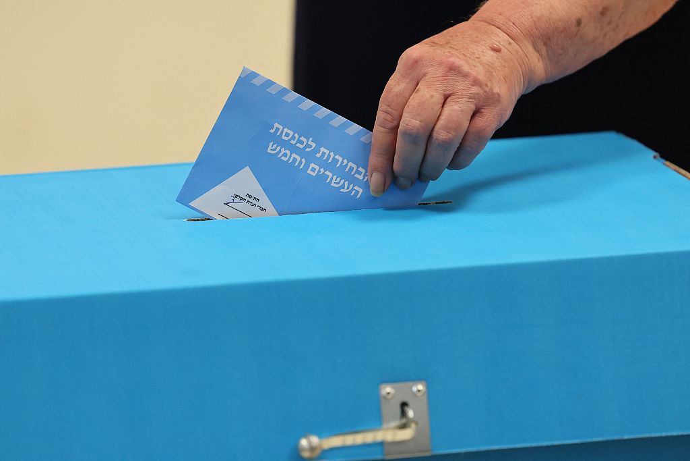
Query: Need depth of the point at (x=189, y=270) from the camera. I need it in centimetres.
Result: About 70.6 centimetres
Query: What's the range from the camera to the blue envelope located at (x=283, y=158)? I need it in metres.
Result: About 0.795 metres
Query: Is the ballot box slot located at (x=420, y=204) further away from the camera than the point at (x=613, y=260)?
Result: Yes
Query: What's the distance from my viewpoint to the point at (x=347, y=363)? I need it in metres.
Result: About 0.708 metres
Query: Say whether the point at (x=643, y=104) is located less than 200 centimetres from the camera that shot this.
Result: Yes
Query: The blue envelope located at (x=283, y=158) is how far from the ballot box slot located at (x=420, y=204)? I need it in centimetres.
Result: About 10.2 centimetres
